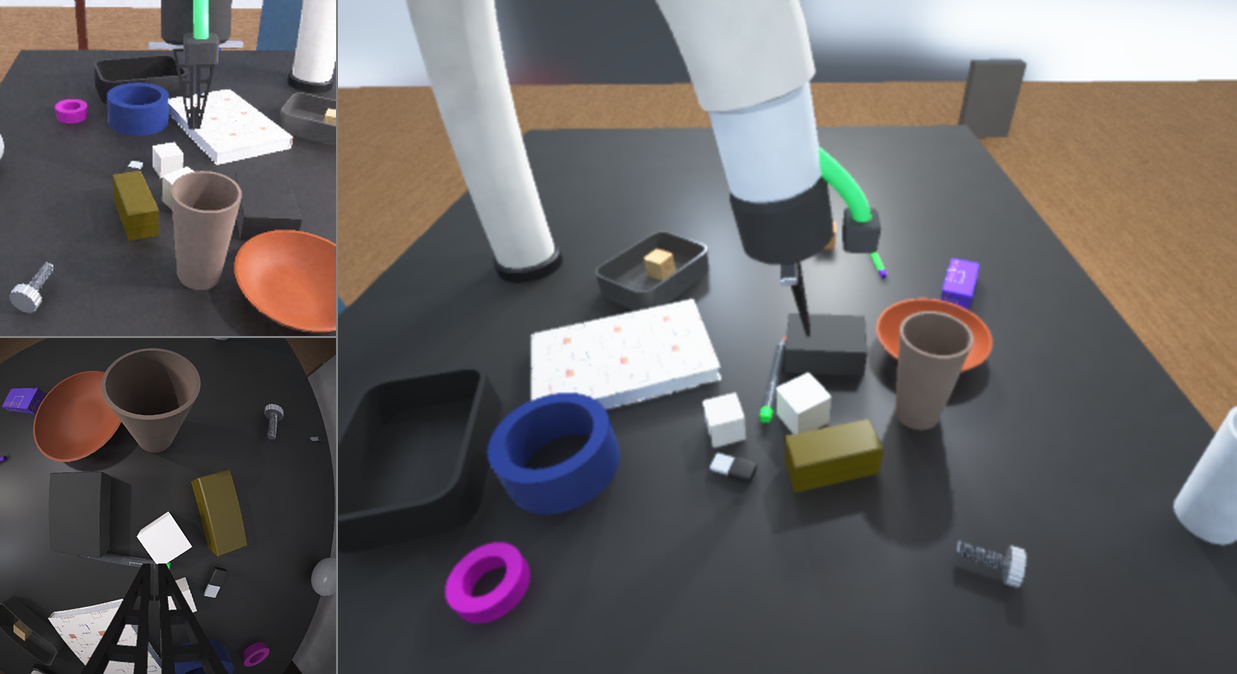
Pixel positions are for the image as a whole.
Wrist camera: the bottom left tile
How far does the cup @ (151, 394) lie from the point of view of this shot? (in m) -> approx. 0.144m
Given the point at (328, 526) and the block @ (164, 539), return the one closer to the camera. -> the block @ (164, 539)
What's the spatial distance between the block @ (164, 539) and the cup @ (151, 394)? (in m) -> approx. 0.143m
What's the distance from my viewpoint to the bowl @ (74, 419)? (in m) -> approx. 0.188m
